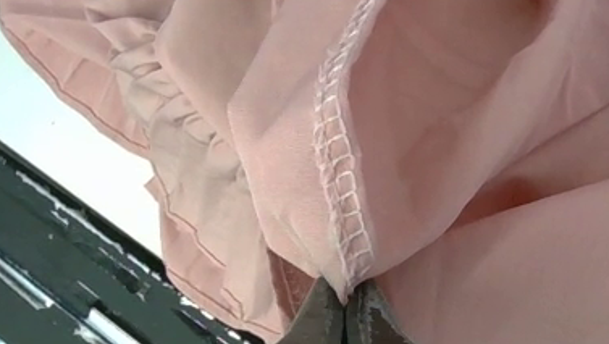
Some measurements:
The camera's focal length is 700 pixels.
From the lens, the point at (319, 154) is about 5 inches away.
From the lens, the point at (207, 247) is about 15 inches away.
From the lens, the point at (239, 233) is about 14 inches away.
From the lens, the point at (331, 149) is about 5 inches away.
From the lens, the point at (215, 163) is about 13 inches away.
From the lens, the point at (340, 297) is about 5 inches away.
